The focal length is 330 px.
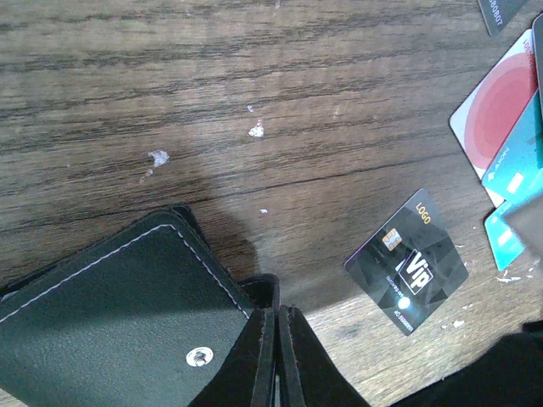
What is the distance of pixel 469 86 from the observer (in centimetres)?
14.4

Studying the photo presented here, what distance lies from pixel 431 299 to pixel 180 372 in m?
0.151

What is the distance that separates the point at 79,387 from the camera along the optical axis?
0.101 meters

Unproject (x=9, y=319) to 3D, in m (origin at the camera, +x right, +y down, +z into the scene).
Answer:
(-0.069, 0.029, 0.085)

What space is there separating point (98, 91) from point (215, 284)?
0.063 m

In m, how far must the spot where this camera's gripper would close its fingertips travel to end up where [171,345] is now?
0.035

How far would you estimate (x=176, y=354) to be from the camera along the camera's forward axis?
4.17 inches

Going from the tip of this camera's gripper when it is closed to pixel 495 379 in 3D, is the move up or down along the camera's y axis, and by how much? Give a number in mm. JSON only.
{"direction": "down", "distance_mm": 18}

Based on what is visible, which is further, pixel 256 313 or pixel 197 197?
pixel 197 197

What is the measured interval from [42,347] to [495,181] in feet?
0.678

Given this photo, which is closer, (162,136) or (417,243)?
(162,136)

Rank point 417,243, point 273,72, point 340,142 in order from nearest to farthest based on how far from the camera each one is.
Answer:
point 273,72 → point 340,142 → point 417,243

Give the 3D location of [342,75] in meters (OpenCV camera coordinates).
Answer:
(0.024, -0.046, 0.118)

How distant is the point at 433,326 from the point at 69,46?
0.755 feet

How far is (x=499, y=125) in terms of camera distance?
16.0 centimetres

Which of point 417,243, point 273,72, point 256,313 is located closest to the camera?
point 256,313

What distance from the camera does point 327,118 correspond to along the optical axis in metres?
0.122

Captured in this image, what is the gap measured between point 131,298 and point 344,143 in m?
0.092

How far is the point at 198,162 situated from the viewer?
11.0 centimetres

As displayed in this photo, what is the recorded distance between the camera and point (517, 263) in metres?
0.221

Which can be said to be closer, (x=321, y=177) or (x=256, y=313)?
(x=256, y=313)

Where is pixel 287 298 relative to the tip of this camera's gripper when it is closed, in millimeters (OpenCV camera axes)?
(5, 7, 55)

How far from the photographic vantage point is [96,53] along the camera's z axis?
8.7cm

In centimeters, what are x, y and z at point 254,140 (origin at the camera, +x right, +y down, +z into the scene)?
(-0.7, -2.3, 11.4)

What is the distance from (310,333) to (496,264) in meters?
0.191

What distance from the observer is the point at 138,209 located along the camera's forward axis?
0.353ft

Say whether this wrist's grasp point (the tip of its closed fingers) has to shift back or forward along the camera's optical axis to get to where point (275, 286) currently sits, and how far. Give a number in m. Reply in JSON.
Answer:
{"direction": "forward", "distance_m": 0.040}
